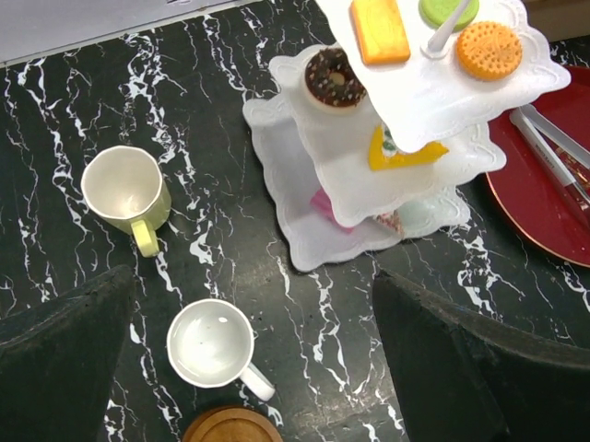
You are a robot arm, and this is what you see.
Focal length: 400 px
Question: Tell me the distance from the camera to the point at x=167, y=214. I need it in centimetres.
Answer: The point at x=167, y=214 is at a depth of 47.4 centimetres.

Question: Order the point at x=228, y=48 and the point at x=332, y=136 by distance to the camera: which is closest?
Answer: Comparing the point at x=228, y=48 and the point at x=332, y=136, the smaller distance from the camera belongs to the point at x=332, y=136.

Question: How far is the point at x=501, y=235 from me, looking through this camera? I need it in centimetres.
Answer: Along the camera's viewing axis, the point at x=501, y=235 is 56.7 centimetres out.

Question: How far does the camera sit from the point at x=3, y=199? I need it in centimetres.
Answer: The camera is separated from the point at x=3, y=199 by 48.5 centimetres.

Question: The point at x=214, y=63 is how far from the camera? I need it in centimetres.
Answer: The range from the camera to the point at x=214, y=63 is 57.8 centimetres.

